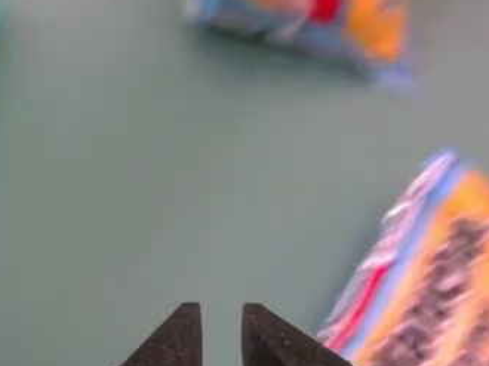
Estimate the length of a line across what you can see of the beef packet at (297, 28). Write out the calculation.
True size ~ 8.4 cm
Edge pixels: (221, 28), (406, 28)
Size in the image = 406 - 221 = 185 px
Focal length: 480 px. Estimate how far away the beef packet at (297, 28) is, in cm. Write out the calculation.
Depth = focal length * true size / size in the image = 480 * 8.4 / 185 = 21.8 cm
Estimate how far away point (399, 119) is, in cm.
21.7
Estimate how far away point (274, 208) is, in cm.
19.0
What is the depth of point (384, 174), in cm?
20.4
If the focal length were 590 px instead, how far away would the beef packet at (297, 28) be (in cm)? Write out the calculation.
Depth = focal length * true size / size in the image = 590 * 8.4 / 185 = 26.8 cm
